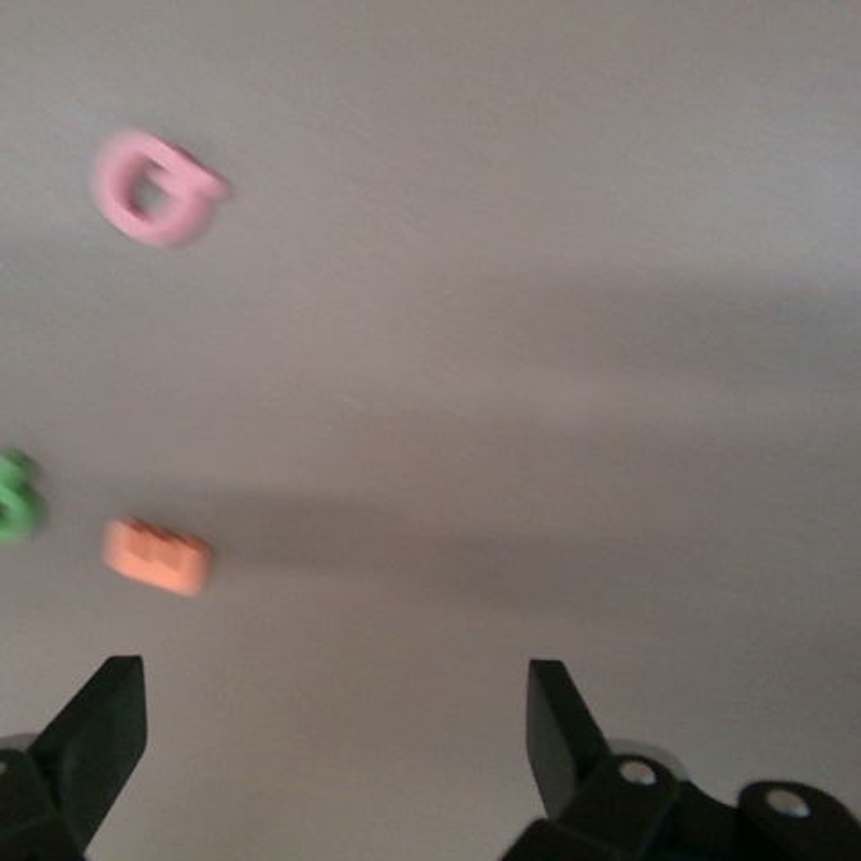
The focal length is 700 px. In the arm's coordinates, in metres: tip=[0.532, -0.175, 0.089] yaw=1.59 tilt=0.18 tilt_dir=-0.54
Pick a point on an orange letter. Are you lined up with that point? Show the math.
Orange letter: pixel (160, 555)
Where the gripper would land: (375, 544)
Error right in the picture ≈ -0.080 m
Error up in the picture ≈ -0.003 m
Picture right, in the arm's axes = (cos(yaw), sin(yaw)) = (cos(1.59), sin(1.59)) = (-0.019, 1.000)
Picture up, in the arm's axes = (-sin(yaw), cos(yaw)) = (-1.000, -0.019)
Move = error right · picture right + error up · picture up = -0.080 · (-0.019, 1.000) + (-0.003) · (-1.000, -0.019) = (0.005, -0.080) m
New position = tip + move = (0.532, -0.175) + (0.005, -0.080) = (0.537, -0.255) m
Distance to move = √(0.005² + (-0.080)²) = 0.080 m
Lined up (within 0.02 m)? 0.080 ≥ 0.02, so no
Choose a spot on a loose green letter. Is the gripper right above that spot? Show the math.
Loose green letter: pixel (2, 495)
Where the gripper would land: (375, 544)
Error right in the picture ≈ -0.140 m
Error up in the picture ≈ 0.020 m
Picture right, in the arm's axes = (cos(yaw), sin(yaw)) = (cos(1.59), sin(1.59)) = (-0.019, 1.000)
Picture up, in the arm's axes = (-sin(yaw), cos(yaw)) = (-1.000, -0.019)
Move = error right · picture right + error up · picture up = -0.140 · (-0.019, 1.000) + 0.020 · (-1.000, -0.019) = (-0.017, -0.140) m
New position = tip + move = (0.532, -0.175) + (-0.017, -0.140) = (0.515, -0.315) m
Distance to move = √((-0.017)² + (-0.140)²) = 0.141 m
Lined up (within 0.02 m)? 0.141 ≥ 0.02, so no
